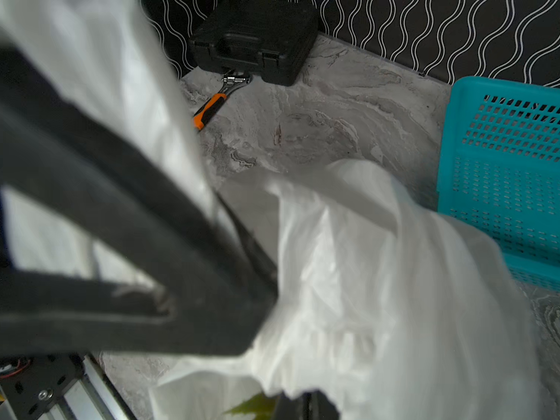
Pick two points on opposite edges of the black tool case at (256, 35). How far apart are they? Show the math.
Actual size ≈ 23.8 cm
Opposite edges: (201, 25), (311, 46)
Size in pixels = √((311 − 201)² + (46 − 25)²) = 112 px
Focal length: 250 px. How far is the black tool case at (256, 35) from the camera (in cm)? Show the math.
Distance = focal length × actual size / size in pixels = 250 × 23.8 / 112 = 53.1 cm
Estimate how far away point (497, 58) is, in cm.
47.0
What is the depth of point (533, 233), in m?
0.371
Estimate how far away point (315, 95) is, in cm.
51.7
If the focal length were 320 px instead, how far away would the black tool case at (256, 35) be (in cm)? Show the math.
Distance = focal length × actual size / size in pixels = 320 × 23.8 / 112 = 68.0 cm
